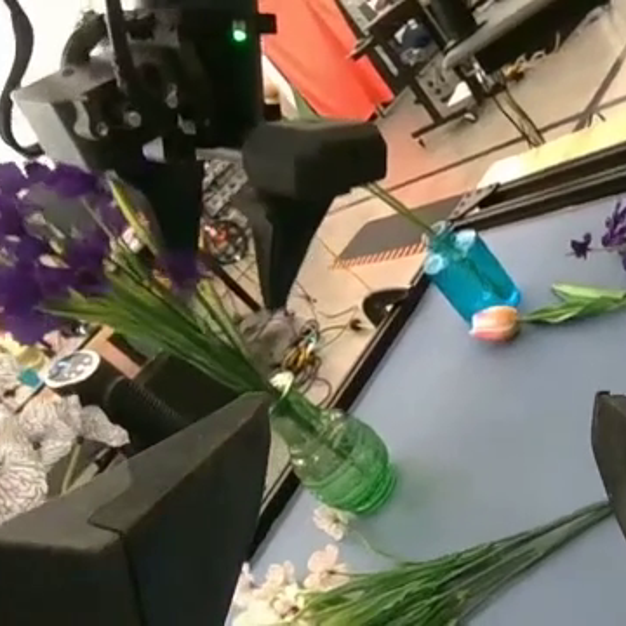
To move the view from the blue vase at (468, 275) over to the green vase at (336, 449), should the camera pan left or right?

left

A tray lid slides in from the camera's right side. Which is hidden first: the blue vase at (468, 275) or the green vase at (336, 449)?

the blue vase

